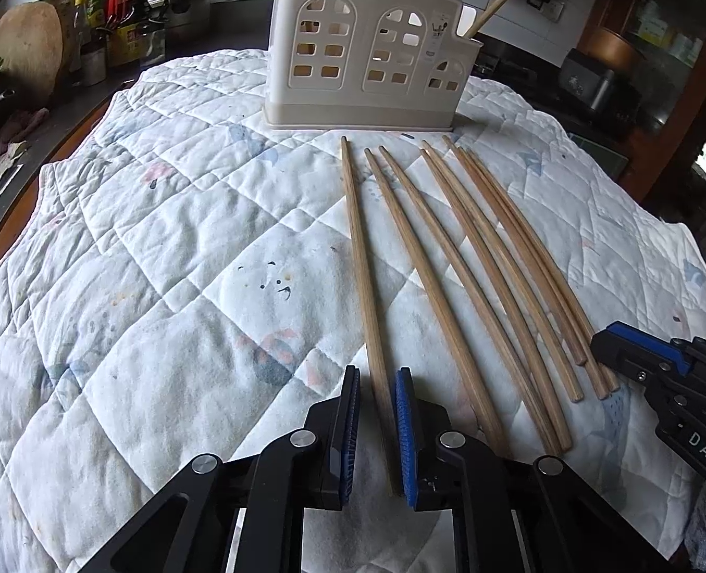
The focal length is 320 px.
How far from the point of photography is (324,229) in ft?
0.582

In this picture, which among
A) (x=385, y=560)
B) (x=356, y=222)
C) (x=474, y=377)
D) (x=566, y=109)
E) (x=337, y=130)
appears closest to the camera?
(x=385, y=560)

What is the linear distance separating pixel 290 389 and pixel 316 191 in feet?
0.418

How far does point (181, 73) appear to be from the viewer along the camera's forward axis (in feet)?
1.178

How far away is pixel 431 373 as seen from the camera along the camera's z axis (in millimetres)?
133

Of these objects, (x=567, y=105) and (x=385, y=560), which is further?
(x=567, y=105)

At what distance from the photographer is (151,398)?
107 millimetres

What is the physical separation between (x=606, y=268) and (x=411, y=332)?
200 mm

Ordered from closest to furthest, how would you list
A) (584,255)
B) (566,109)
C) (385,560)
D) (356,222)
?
(385,560), (356,222), (584,255), (566,109)

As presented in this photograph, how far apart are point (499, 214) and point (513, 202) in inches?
1.49

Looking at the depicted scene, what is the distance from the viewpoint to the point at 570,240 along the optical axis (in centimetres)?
22.0

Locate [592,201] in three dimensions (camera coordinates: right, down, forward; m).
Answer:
(0.271, -0.101, 0.285)

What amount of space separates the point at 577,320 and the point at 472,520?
0.533 ft

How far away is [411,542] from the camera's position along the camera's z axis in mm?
88

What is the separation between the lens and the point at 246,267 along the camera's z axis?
154mm

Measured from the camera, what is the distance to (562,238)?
21.9 cm

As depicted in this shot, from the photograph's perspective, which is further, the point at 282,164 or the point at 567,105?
the point at 567,105

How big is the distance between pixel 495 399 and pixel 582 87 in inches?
47.99

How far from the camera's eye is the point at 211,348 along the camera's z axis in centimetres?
12.5

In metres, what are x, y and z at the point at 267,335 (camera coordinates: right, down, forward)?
(-0.037, 0.021, 0.134)

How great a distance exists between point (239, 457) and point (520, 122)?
1.748ft

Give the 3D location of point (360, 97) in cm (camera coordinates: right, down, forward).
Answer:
(0.3, -16.4, 24.4)

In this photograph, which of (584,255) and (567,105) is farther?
(567,105)
